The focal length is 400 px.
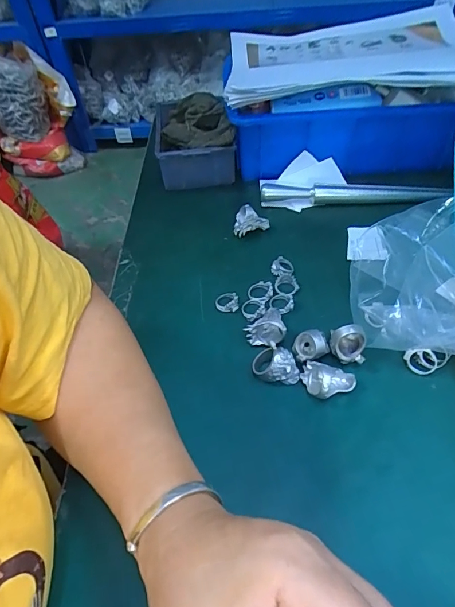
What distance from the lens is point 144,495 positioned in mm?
198

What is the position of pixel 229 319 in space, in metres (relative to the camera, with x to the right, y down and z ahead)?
(0.002, 0.014, 0.360)

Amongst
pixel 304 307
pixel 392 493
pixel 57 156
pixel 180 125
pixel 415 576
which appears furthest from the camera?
pixel 57 156

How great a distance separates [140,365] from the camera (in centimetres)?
26.6

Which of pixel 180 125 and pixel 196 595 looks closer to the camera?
pixel 196 595

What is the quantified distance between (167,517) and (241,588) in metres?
0.05

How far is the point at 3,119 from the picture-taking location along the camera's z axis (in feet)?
7.48

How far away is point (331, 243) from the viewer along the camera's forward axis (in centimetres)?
42.0

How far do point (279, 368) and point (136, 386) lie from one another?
0.358 ft

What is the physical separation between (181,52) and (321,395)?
88.51 inches

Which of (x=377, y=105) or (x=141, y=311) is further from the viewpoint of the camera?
(x=377, y=105)

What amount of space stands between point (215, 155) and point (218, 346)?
244mm

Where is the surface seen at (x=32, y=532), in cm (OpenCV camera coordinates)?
(-9.5, 11.2, 19.4)

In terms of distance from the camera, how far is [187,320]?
0.36 metres

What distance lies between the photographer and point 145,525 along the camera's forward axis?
19.1 cm

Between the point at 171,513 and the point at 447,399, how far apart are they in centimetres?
22.5

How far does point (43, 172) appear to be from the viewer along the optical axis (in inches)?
89.09

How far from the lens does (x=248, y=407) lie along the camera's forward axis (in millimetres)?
302

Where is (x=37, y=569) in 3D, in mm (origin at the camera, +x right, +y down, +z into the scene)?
(-92, 129, 193)

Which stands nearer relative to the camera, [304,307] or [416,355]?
[416,355]

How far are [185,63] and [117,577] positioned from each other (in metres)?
2.37

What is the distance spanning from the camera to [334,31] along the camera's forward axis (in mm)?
533

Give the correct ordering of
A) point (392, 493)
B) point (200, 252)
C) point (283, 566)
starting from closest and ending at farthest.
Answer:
point (283, 566) < point (392, 493) < point (200, 252)
